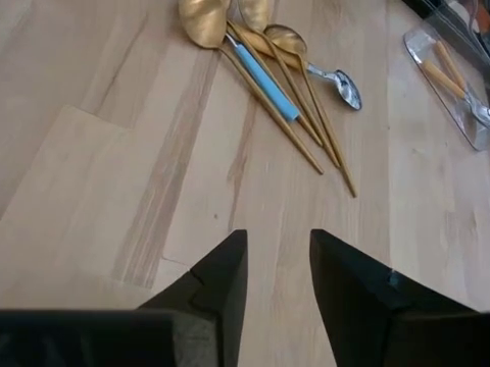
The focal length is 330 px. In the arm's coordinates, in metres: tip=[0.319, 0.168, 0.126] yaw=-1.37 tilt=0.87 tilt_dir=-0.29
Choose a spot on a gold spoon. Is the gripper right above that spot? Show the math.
Gold spoon: pixel (208, 23)
Going straight down, the gripper lands at: (165, 278)
Offset right in the picture ≈ 0.010 m
Offset up in the picture ≈ 0.211 m
Picture right, in the arm's axes = (cos(yaw), sin(yaw)) = (cos(-1.37), sin(-1.37)) = (0.199, -0.980)
Picture up, in the arm's axes = (-sin(yaw), cos(yaw)) = (0.980, 0.199)
Move = offset right * picture right + offset up * picture up = 0.010 * (0.199, -0.980) + 0.211 * (0.980, 0.199) = (0.209, 0.032) m
New position = tip + move = (0.319, 0.168) + (0.209, 0.032) = (0.528, 0.200) m
Length of the move = sqrt(0.209^2 + 0.032^2) = 0.211 m
Lined up (within 0.02 m)? 0.211 >= 0.02, so no
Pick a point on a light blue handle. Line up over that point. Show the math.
Light blue handle: pixel (288, 110)
Going straight down, the gripper lands at: (165, 278)
Offset right in the picture ≈ 0.100 m
Offset up in the picture ≈ 0.160 m
Picture right, in the arm's axes = (cos(yaw), sin(yaw)) = (cos(-1.37), sin(-1.37)) = (0.199, -0.980)
Picture up, in the arm's axes = (-sin(yaw), cos(yaw)) = (0.980, 0.199)
Move = offset right * picture right + offset up * picture up = 0.100 * (0.199, -0.980) + 0.160 * (0.980, 0.199) = (0.177, -0.066) m
New position = tip + move = (0.319, 0.168) + (0.177, -0.066) = (0.496, 0.102) m
Length of the move = sqrt(0.177^2 + (-0.066)^2) = 0.189 m
Lined up before moving (within 0.02 m)? 0.189 >= 0.02, so no
